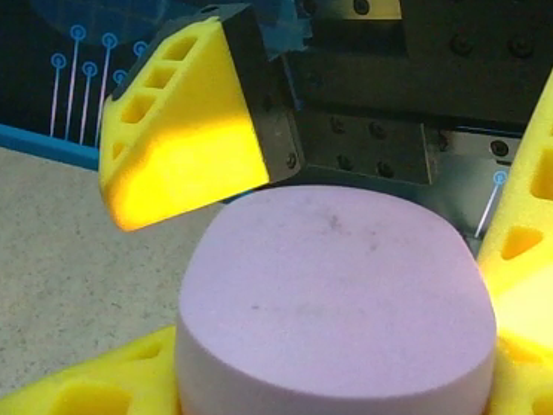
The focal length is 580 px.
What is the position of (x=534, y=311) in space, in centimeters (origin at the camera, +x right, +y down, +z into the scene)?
(4.1, 1.6, 9.0)

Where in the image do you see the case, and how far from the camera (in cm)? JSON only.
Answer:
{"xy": [338, 316], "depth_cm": 6.5}

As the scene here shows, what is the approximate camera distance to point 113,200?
0.496ft

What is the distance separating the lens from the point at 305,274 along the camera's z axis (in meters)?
0.072

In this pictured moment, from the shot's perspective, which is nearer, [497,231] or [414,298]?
[414,298]

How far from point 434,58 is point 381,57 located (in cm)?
1.8

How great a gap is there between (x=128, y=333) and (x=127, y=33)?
13.86 inches

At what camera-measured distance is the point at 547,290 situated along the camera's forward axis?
0.088 meters

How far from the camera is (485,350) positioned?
0.063 metres

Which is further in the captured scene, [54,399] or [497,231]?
[497,231]

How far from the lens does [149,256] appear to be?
0.545 metres

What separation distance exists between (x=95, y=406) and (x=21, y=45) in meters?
0.688

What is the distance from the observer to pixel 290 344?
0.061m

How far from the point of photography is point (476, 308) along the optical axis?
0.069 metres

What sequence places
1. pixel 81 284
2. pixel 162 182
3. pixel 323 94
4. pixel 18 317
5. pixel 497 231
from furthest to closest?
pixel 81 284 > pixel 18 317 > pixel 323 94 > pixel 162 182 > pixel 497 231

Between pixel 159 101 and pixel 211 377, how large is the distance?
0.359 ft

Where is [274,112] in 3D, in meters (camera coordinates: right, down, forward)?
(-0.001, -0.032, 0.194)

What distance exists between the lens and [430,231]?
8.2cm
